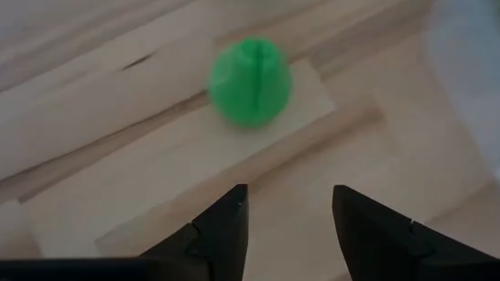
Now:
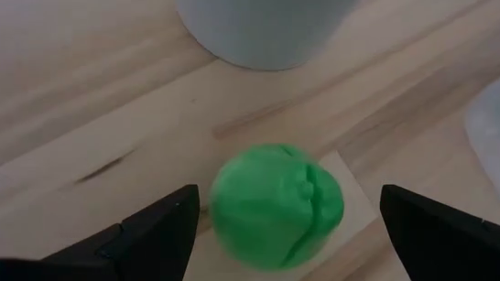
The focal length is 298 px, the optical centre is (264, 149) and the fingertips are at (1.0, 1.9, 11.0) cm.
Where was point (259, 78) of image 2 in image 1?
[251, 3]
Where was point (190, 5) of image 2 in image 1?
out of view
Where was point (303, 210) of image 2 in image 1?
[248, 62]
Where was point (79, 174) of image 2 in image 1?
[124, 64]
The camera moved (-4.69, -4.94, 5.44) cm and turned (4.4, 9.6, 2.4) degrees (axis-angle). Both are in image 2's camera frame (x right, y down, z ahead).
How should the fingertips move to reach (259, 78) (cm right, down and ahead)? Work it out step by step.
Match in image 1: (251, 3)
Lens distortion: small
Corrected for the turn = (251, 3) rotated by (-4.4, -9.6, -2.4) degrees = (196, 29)
Shift in x = 196 − 259 = -63 px
Pixels from centre = 196 − 264 = -68 px
Depth = (focal length × move right − pixels from centre × move ahead) / shift = (298 × (-4.69) − (-68) × 5.44) / (-63) = (-1397.62 − (-369.92)) / (-63) = -1027.7 / (-63) = 16.3 cm
Right of the camera = (x − centre x) × depth / focal length = (259 − 264) × 16.3 / 298 = -0.3 cm
Down from the camera = (y − centre y) × depth / focal length = (78 − 149) × 16.3 / 298 = -3.9 cm
From the fingertips = (right, down, depth) − fingertips = (-0.3, -3.9, 16.3) − (1.0, 1.9, 11.0) = (-1.3, -5.8, 5.3) cm
Between the fingers? no
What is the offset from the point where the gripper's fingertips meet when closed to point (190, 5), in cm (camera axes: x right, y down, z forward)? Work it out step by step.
Match in image 1: out of view, so can't triangulate
Depth ≈ 13.6 cm
Right of the camera = (x − centre x) × depth / focal length = (190 − 264) × 13.6 / 298 = -3.4 cm
Down from the camera = (y − centre y) × depth / focal length = (5 − 149) × 13.6 / 298 = -6.6 cm
From the fingertips = (right, down, depth) − fingertips = (-3.4, -6.6, 13.6) − (1.0, 1.9, 11.0) = (-4.4, -8.5, 2.6) cm
Between the fingers? no
